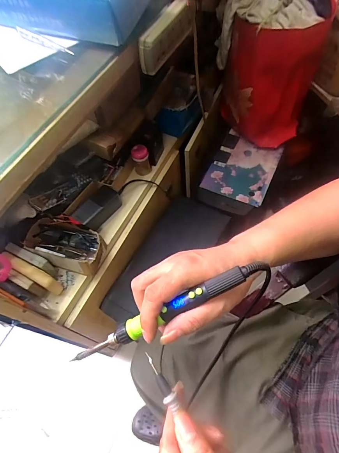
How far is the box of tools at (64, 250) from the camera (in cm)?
61.4
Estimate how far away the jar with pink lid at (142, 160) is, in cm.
74.3
